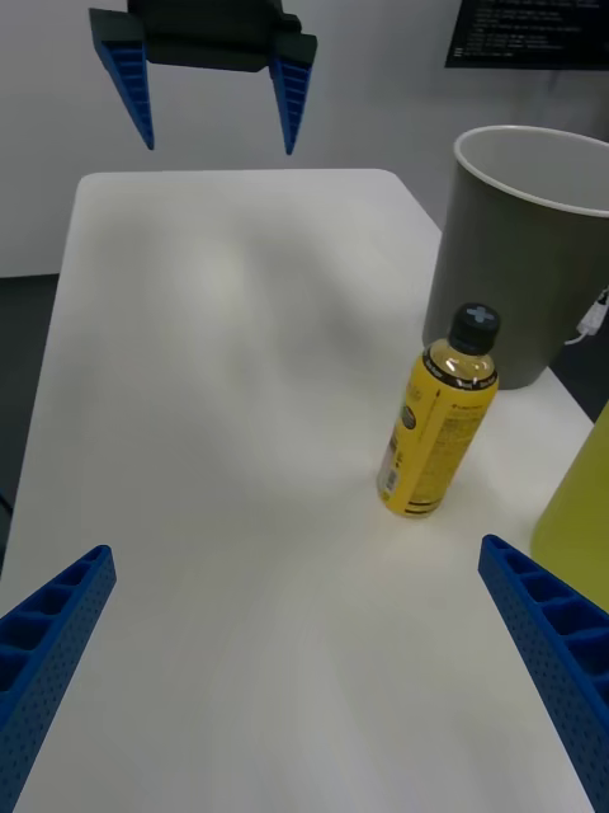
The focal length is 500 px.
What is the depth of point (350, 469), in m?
0.49
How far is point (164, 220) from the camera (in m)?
0.80
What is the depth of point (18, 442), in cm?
140.5
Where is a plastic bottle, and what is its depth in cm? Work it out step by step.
Location: (439, 433)
Edges: (406, 392), (477, 427)
Size in the image = √((477 - 406)² + (427 - 392)²) = 79 px
Actual size ≈ 5.7 cm
Depth = focal length × actual size / size in the image = 500 × 5.7 / 79 = 36.1 cm
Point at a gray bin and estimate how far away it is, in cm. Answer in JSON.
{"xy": [534, 254], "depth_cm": 44.8}
